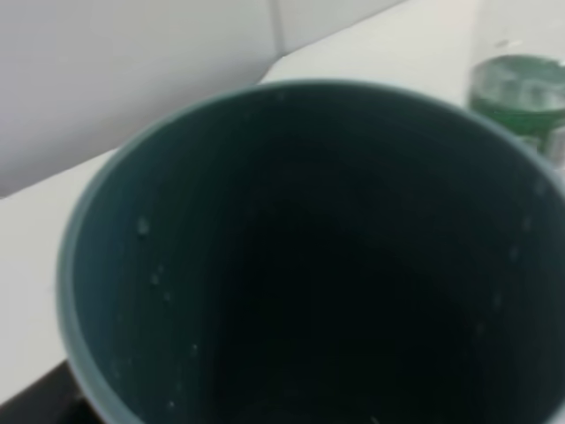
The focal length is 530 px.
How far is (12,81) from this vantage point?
1.238 ft

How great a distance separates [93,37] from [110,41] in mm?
14

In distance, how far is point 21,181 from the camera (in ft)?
1.330

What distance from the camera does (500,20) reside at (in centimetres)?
30.9

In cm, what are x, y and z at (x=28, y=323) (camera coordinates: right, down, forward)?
(-12.5, 5.2, 26.1)

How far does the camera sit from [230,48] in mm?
493

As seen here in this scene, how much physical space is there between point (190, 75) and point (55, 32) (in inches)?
4.77

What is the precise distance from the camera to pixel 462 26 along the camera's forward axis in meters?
0.554

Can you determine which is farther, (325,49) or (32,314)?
(325,49)

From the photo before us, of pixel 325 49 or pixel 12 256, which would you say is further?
pixel 325 49

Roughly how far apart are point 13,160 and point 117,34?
0.403 feet

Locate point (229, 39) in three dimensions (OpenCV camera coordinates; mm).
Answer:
(-53, -159, 487)

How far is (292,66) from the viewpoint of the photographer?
1.652 feet

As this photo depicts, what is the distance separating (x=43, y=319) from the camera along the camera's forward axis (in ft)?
0.859

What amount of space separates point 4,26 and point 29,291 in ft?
0.631

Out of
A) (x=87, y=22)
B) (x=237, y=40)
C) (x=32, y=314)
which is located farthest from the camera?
(x=237, y=40)

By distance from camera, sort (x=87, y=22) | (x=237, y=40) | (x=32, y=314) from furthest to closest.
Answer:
(x=237, y=40), (x=87, y=22), (x=32, y=314)

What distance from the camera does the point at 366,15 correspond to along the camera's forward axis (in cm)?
60.2

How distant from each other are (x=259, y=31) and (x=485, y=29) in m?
0.251

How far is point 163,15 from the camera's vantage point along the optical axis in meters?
0.434

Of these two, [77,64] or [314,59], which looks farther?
[314,59]

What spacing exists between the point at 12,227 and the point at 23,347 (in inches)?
3.84

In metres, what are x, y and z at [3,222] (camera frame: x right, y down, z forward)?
(-0.172, 0.004, 0.327)
